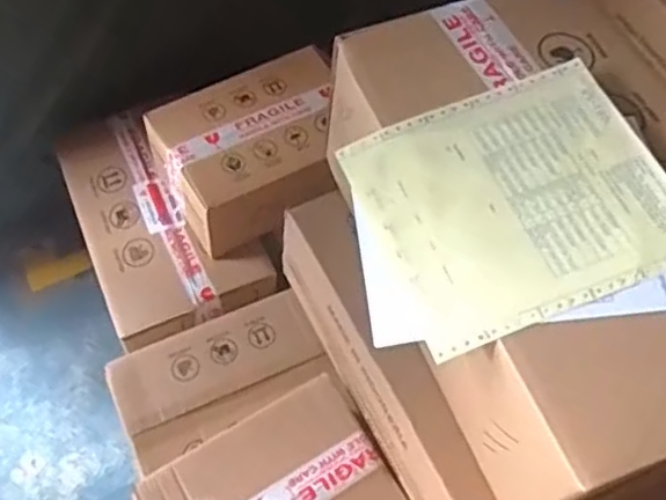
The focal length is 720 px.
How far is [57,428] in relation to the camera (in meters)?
1.540

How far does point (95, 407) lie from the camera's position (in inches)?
61.63

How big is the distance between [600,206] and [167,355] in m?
0.680

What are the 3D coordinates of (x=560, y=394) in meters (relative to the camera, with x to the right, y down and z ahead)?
(0.191, 0.121, 0.638)

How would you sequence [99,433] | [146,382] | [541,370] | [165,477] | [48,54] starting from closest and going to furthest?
1. [541,370]
2. [165,477]
3. [146,382]
4. [48,54]
5. [99,433]

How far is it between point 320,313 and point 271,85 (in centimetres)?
55.6

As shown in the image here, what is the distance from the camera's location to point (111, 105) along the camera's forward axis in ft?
4.815

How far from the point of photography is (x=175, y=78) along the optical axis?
1459 mm

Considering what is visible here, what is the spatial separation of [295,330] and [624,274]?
586 mm

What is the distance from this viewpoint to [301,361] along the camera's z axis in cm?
112.1

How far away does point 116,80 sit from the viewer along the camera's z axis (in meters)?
1.432

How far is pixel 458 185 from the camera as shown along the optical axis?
0.709m

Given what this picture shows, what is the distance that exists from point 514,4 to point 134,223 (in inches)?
33.13

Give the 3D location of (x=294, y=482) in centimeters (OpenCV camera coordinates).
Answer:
(-5.0, 29.2, 92.8)

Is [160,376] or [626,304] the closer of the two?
[626,304]

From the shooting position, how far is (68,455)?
1520 millimetres

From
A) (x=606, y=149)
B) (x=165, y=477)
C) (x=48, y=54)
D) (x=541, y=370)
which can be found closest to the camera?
(x=541, y=370)

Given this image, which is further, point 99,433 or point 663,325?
point 99,433

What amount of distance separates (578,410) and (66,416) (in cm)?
122.7

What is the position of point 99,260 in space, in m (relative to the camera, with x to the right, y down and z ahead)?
(-0.441, 0.021, 1.331)

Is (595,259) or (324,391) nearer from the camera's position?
(595,259)

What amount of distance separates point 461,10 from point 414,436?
0.482m

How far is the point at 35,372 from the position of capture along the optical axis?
161.1 centimetres
